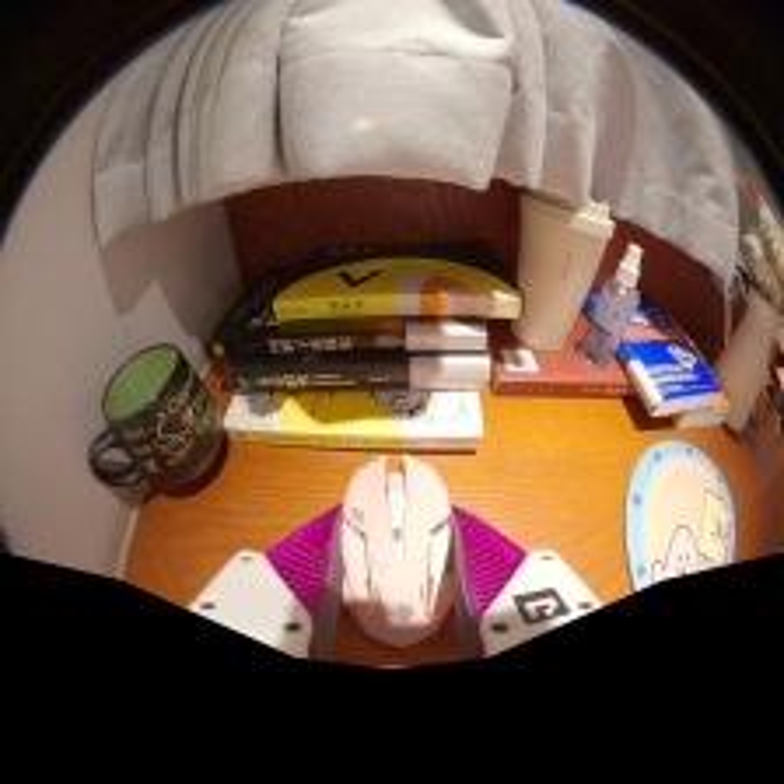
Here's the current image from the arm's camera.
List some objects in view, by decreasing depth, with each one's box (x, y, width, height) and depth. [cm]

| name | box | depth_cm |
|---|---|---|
| book | [490, 312, 147, 87] | 26.8 |
| book | [273, 238, 249, 84] | 24.7 |
| book | [206, 270, 284, 87] | 24.6 |
| book | [224, 350, 266, 42] | 23.1 |
| book | [224, 388, 259, 64] | 23.0 |
| clear spray bottle | [578, 245, 62, 123] | 21.4 |
| white tumbler | [511, 192, 105, 158] | 20.2 |
| black mug | [88, 343, 136, 147] | 14.9 |

